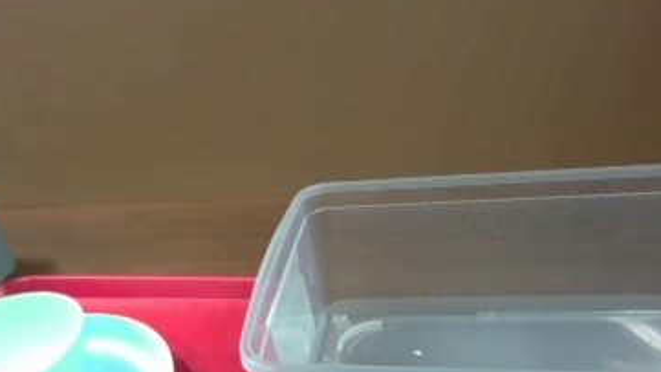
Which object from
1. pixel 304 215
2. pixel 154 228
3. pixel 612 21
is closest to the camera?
pixel 304 215

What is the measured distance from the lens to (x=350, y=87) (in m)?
0.582

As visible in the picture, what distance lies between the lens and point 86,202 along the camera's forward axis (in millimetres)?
674

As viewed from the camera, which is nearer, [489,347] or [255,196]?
[489,347]

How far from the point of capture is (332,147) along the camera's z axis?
0.610 meters

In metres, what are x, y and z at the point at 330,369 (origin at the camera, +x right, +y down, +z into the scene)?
(0.000, 0.073, 0.233)

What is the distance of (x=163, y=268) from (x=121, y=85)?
0.212 meters

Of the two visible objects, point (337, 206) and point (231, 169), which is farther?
point (231, 169)

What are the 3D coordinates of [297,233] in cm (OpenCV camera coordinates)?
(-2.0, 2.7, 33.7)

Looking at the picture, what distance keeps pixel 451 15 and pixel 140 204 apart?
381 mm

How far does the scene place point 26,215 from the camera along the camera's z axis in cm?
66.0

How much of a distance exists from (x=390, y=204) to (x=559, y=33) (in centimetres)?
27.4

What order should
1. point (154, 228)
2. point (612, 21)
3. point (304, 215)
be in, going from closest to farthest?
1. point (304, 215)
2. point (612, 21)
3. point (154, 228)

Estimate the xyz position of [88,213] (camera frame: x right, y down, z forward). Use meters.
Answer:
(-0.274, 0.031, 0.647)

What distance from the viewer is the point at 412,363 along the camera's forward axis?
1.207 ft

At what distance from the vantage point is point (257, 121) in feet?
1.992

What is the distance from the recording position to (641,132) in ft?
1.868

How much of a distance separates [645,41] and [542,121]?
0.332 feet

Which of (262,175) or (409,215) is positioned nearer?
(409,215)

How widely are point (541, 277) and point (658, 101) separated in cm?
26.4

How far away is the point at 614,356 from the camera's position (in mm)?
357

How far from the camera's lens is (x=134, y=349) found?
1.254ft

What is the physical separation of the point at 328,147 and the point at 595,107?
24.6 cm
